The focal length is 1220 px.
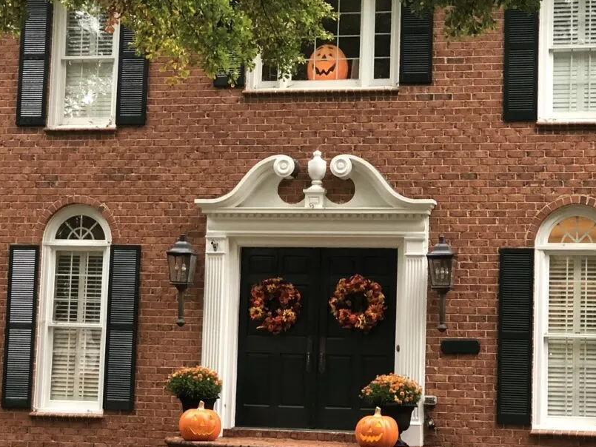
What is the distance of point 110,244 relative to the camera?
45.9ft

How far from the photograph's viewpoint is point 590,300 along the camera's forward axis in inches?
507

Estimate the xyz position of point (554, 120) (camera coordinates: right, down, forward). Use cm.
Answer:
(275, -111, 1310)

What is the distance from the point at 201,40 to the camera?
11050 millimetres

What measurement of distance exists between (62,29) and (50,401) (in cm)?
434

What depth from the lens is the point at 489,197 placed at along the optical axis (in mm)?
13127

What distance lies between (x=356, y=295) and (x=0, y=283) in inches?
162

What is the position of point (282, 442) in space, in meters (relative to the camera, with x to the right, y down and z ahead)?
(-0.17, 2.33, 12.98)

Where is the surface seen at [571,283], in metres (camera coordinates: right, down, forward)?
(2.91, 0.64, 12.97)

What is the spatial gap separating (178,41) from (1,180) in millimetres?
4018

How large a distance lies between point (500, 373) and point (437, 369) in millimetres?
675

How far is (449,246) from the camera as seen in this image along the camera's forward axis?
13.0 m

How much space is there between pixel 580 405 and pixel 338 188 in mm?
3477

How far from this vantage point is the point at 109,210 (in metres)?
14.0

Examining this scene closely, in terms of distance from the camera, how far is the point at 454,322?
13025 millimetres

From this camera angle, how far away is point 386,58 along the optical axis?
540 inches

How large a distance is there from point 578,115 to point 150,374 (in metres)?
5.48

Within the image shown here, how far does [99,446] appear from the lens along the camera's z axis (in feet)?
44.8
